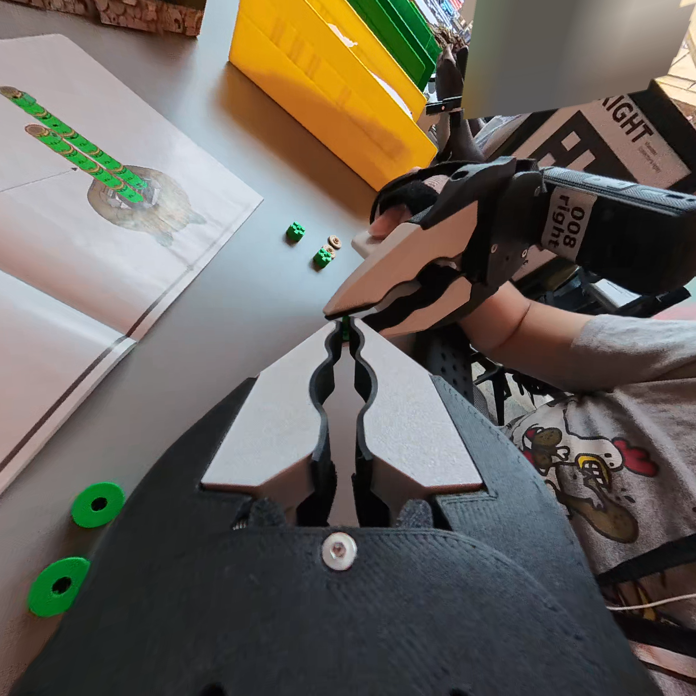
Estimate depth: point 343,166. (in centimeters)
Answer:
43.4 centimetres
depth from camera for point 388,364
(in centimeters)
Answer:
10.2 centimetres
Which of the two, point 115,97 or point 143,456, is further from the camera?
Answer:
point 115,97
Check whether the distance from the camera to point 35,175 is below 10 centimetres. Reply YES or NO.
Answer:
NO
